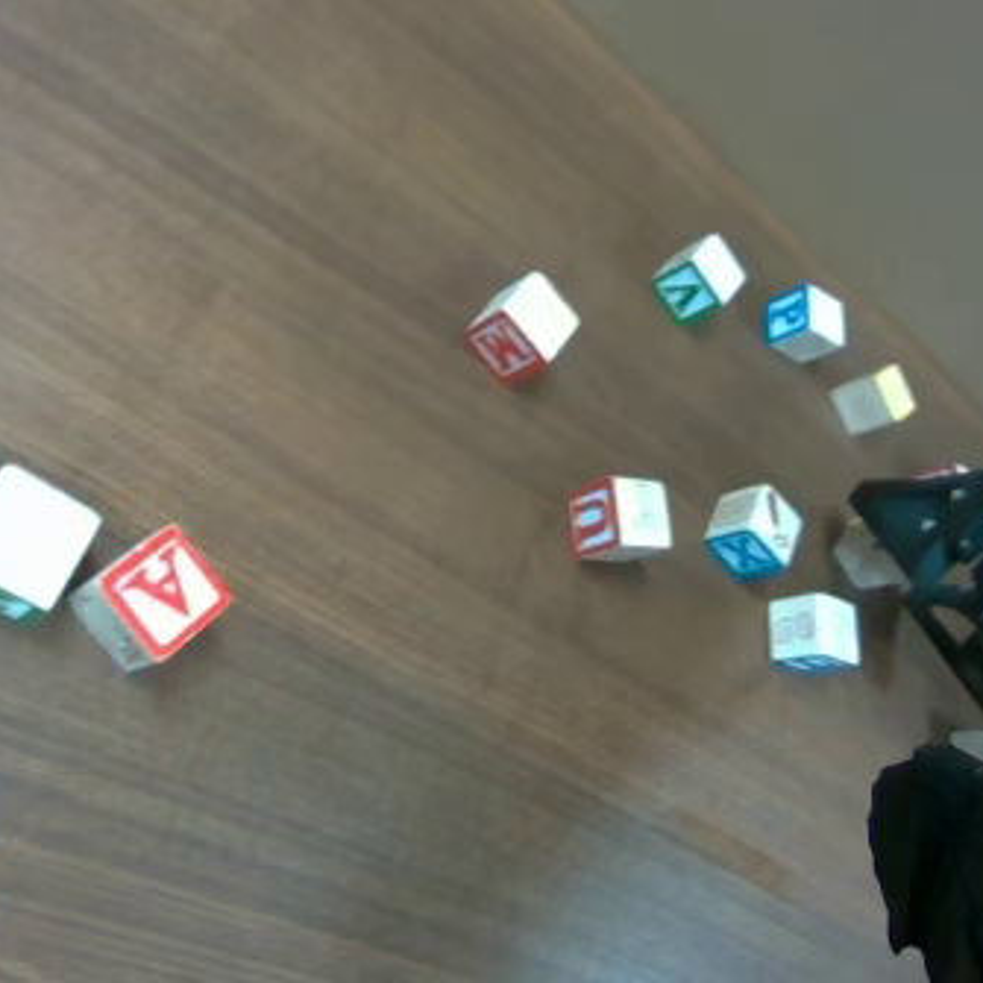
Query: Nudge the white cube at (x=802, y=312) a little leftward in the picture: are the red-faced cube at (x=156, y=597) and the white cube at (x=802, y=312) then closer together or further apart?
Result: closer together
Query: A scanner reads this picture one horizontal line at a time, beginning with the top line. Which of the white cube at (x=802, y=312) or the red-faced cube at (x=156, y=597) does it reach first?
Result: the white cube
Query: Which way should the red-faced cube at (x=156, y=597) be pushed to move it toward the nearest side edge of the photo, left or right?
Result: left
